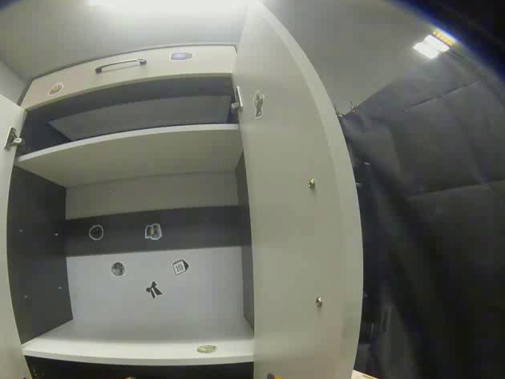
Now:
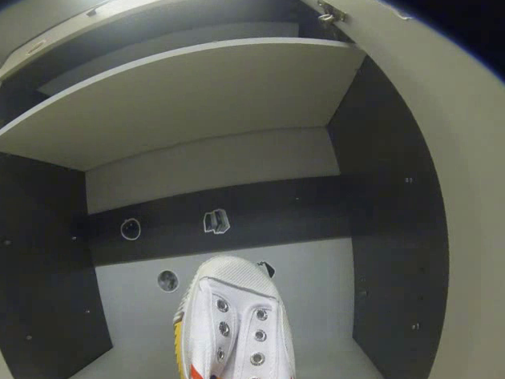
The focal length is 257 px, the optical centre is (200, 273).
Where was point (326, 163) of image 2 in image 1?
[230, 196]
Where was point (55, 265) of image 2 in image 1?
[45, 252]
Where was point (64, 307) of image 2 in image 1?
[47, 281]
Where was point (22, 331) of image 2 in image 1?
[24, 291]
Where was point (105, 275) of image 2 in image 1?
[73, 263]
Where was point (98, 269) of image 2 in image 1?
[68, 259]
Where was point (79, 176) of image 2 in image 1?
[63, 191]
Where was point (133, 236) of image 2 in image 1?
[97, 237]
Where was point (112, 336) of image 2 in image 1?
[73, 306]
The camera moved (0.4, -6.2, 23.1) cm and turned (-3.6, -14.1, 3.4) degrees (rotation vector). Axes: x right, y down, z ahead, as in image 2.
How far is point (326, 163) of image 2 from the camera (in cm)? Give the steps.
Same point in image 1: (230, 196)
Lens distortion: too large to triangulate
Depth by eye ≈ 36.4 cm
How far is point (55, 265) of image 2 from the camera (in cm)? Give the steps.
Same point in image 1: (45, 252)
Lens distortion: too large to triangulate
Depth by eye ≈ 37.9 cm
